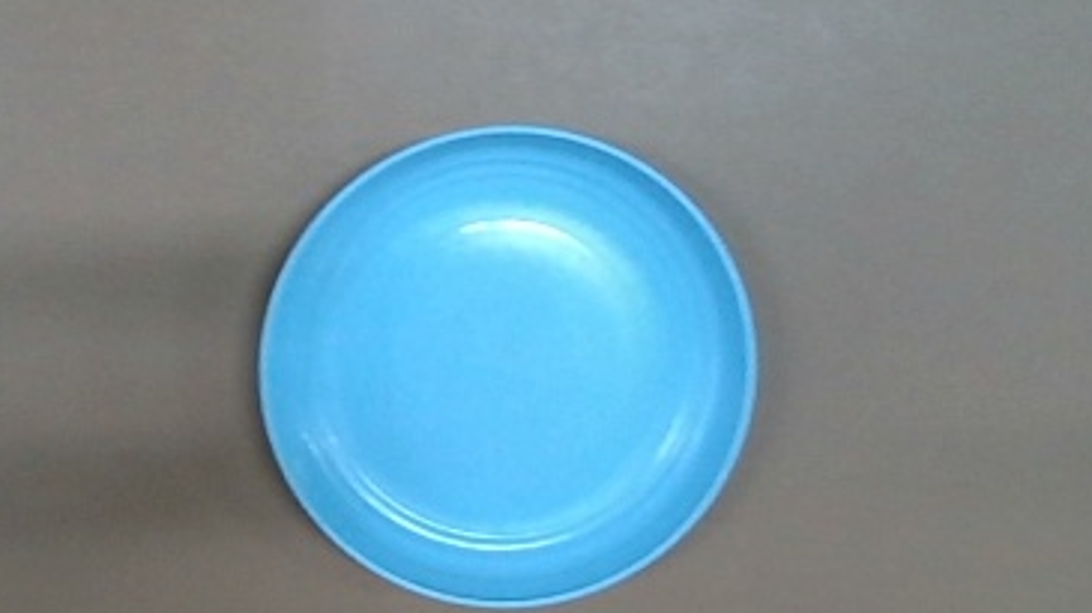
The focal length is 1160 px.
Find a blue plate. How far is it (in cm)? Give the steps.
Pixel: (507, 348)
Edge pixels: (261, 366), (755, 366)
Size in pixels = 755 - 261 = 494 px
Actual size: about 19.8 cm
Depth = focal length * actual size / size in pixels = 1160 * 19.8 / 494 = 46.5 cm
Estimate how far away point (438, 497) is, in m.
0.489
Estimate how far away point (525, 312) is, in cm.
47.7
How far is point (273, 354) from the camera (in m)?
0.465
